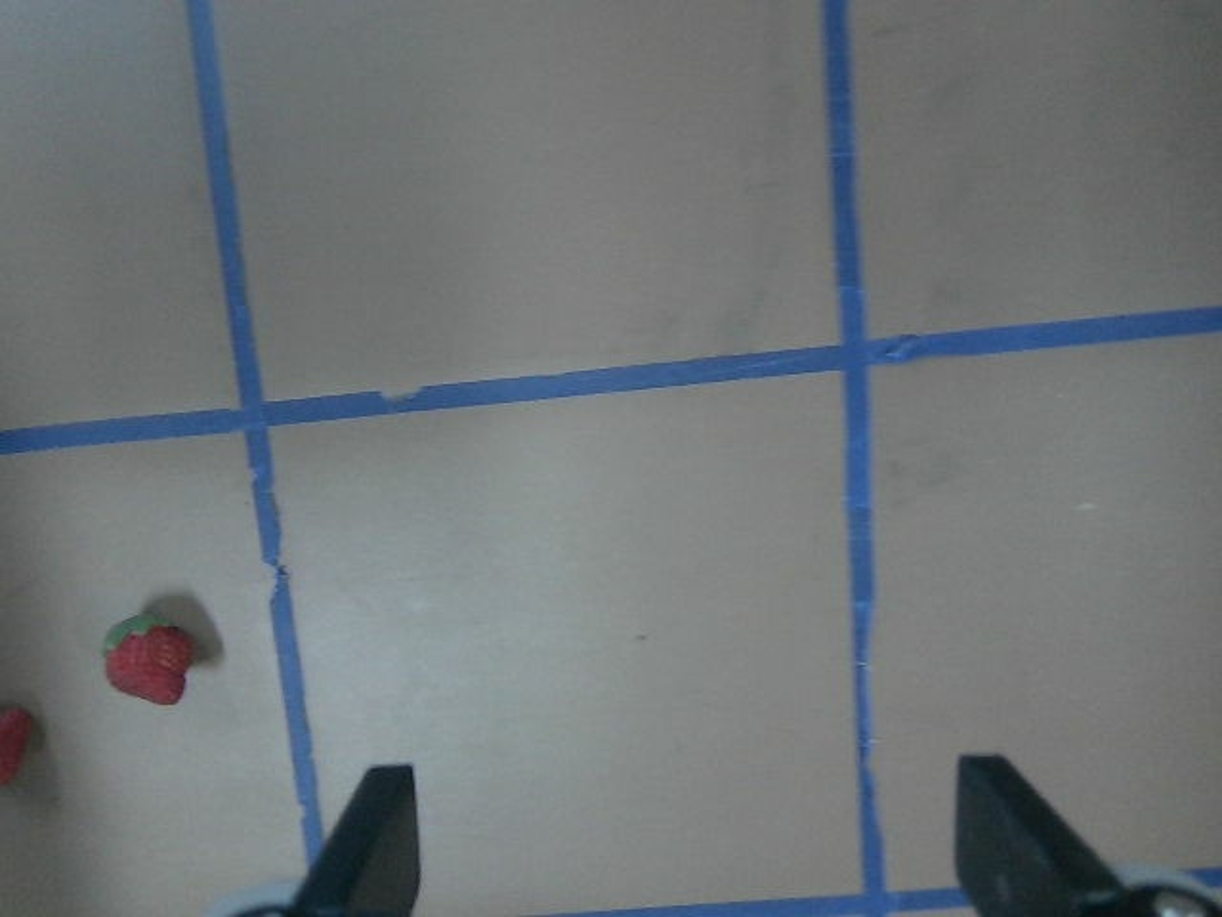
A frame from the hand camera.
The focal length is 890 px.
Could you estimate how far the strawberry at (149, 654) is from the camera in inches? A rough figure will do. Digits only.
14

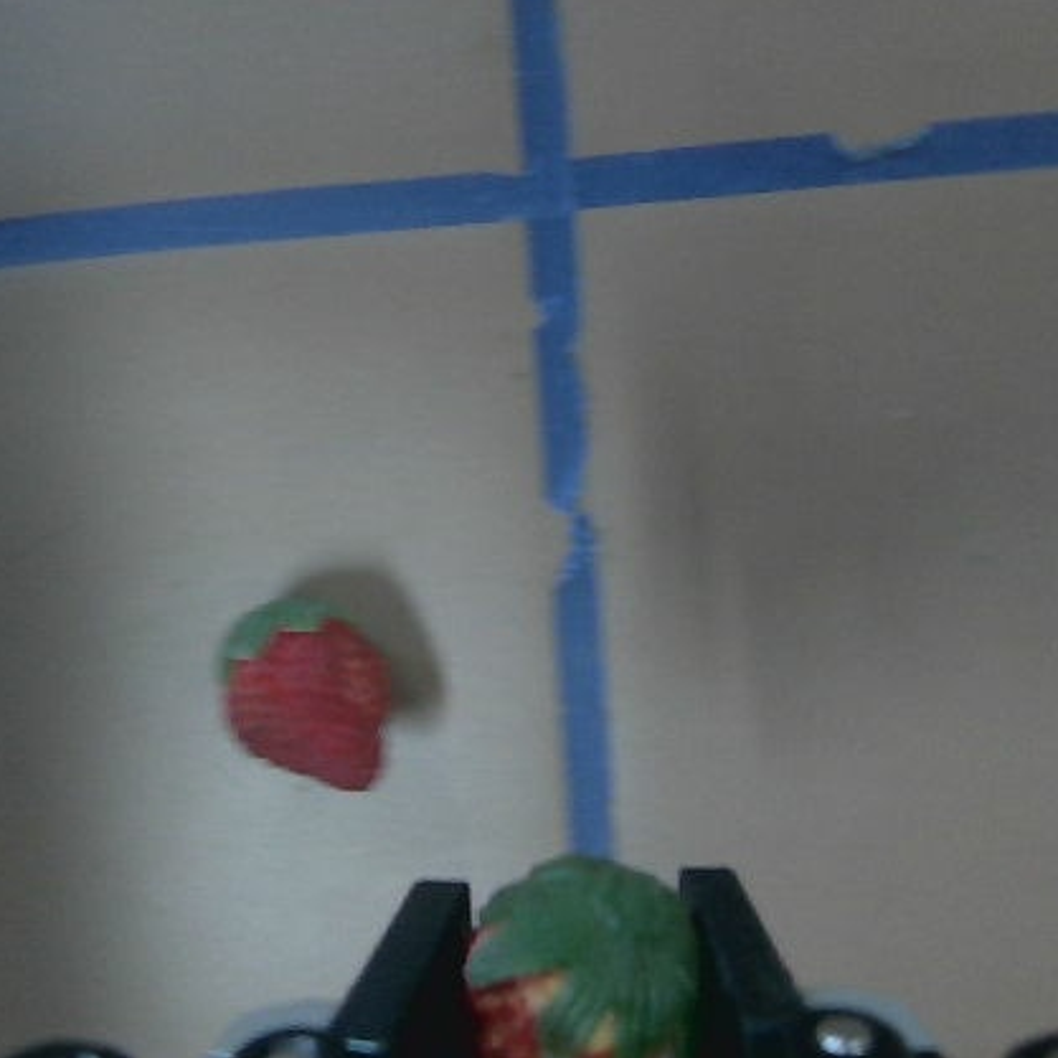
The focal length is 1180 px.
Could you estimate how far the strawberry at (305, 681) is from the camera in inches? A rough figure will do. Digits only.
8

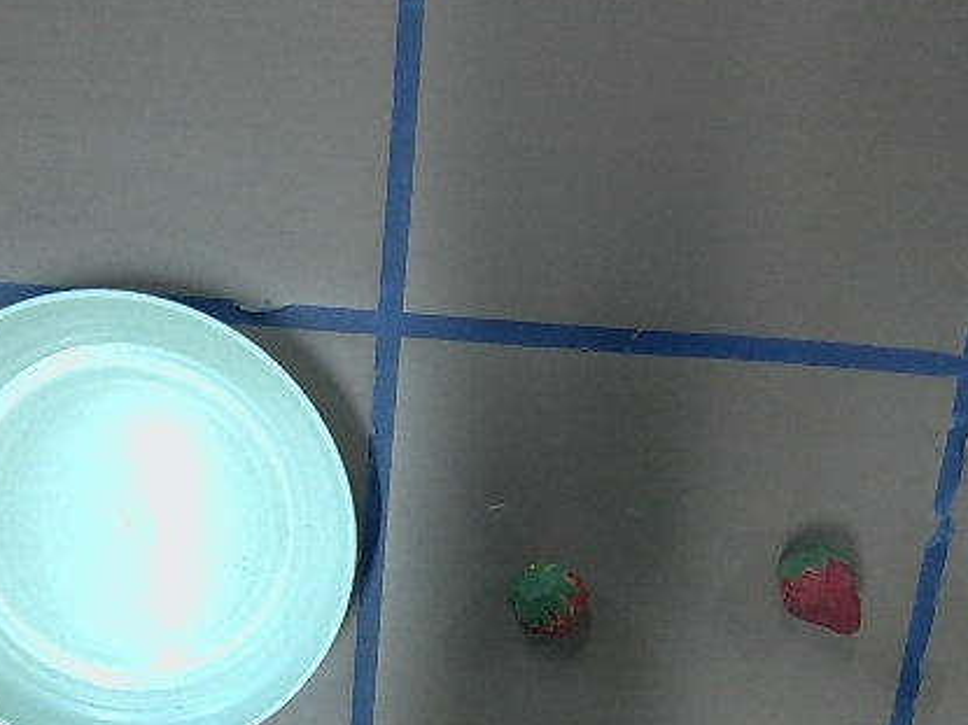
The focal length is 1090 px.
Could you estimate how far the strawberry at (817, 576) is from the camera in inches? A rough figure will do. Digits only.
17

